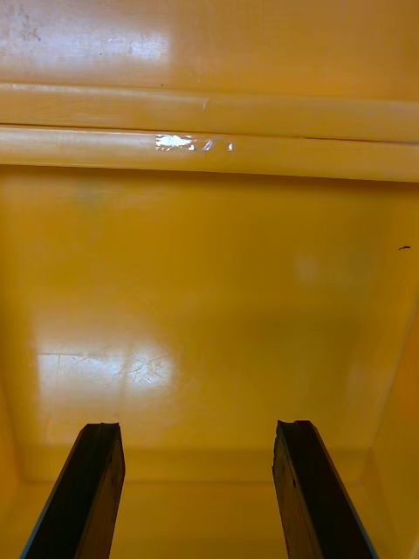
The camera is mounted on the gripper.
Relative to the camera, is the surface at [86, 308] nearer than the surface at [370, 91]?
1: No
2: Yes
1: No
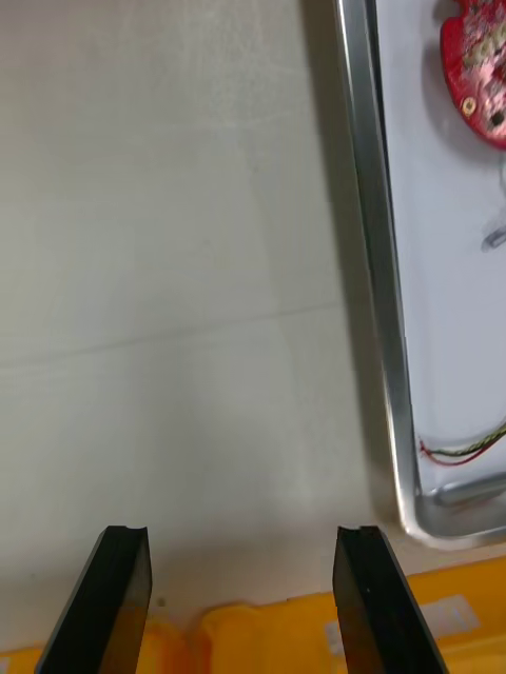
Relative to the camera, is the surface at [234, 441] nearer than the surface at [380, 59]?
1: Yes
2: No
2: No
